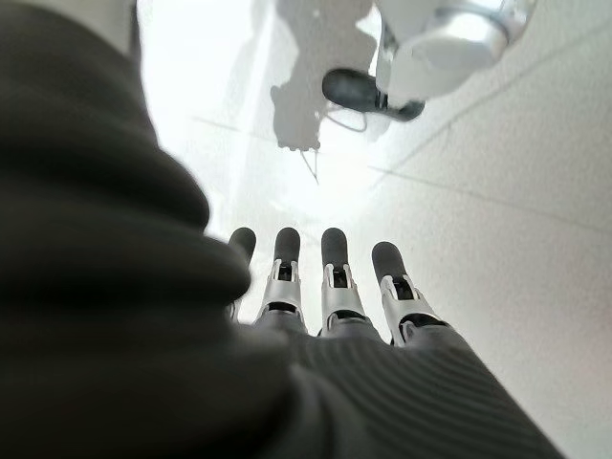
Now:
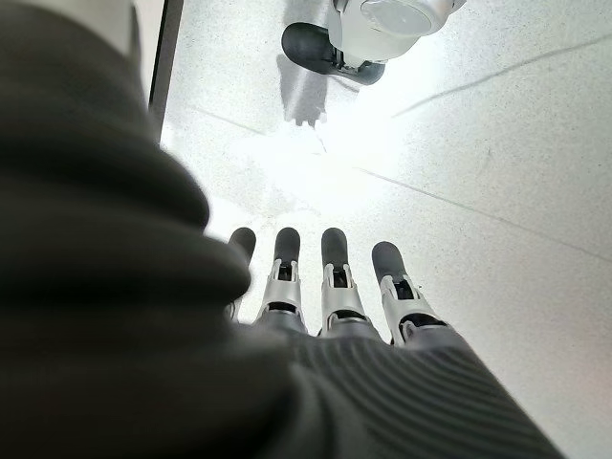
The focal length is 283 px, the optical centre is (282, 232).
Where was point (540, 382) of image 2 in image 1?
[537, 364]
